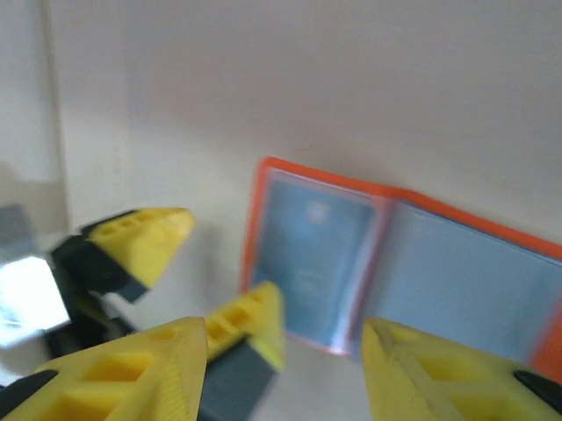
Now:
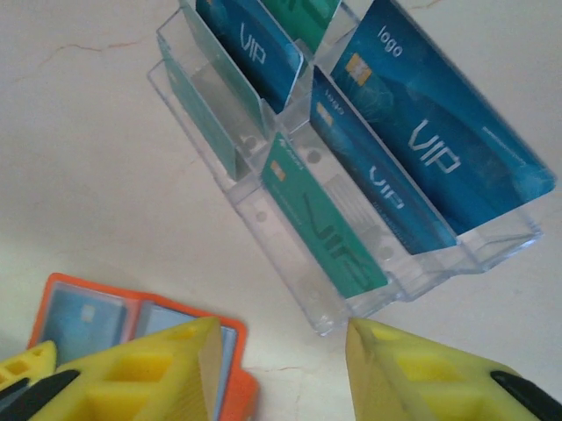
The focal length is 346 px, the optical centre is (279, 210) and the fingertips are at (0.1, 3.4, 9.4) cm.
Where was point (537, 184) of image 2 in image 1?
out of view
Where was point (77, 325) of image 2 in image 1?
[305, 228]
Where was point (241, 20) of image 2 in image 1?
out of view
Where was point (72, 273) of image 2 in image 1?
[293, 158]
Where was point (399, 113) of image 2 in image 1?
out of view
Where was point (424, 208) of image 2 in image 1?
out of view
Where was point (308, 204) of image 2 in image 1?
out of view
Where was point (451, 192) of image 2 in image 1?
out of view
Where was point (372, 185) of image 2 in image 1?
out of view
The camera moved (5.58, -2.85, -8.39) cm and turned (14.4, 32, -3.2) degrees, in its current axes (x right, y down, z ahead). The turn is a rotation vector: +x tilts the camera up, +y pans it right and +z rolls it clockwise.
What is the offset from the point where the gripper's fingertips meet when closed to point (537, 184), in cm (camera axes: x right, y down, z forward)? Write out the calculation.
Same point in image 1: out of view, so can't triangulate
Estimated depth ~ 10.3 cm
Right of the camera = (x - centre x) * depth / focal length = (537 - 279) * 10.3 / 346 = 7.7 cm
Down from the camera = (y - centre y) * depth / focal length = (184 - 210) * 10.3 / 346 = -0.8 cm
Offset = (right, down, depth) - fingertips = (7.7, -0.8, 10.3) - (0.1, 3.4, 9.4) = (7.6, -4.2, 0.9) cm
Between the fingers? no
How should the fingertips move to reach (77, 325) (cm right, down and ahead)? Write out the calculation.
Same point in image 1: (305, 228)
Lens distortion: small, but the point shifts too little to triangulate reliably
Estimated depth ~ 23.3 cm
Right of the camera ~ -13.7 cm
Down from the camera ~ 7.9 cm
Offset = (right, down, depth) - fingertips = (-13.7, 7.9, 23.3) - (0.1, 3.4, 9.4) = (-13.8, 4.5, 13.9) cm
Between the fingers? no
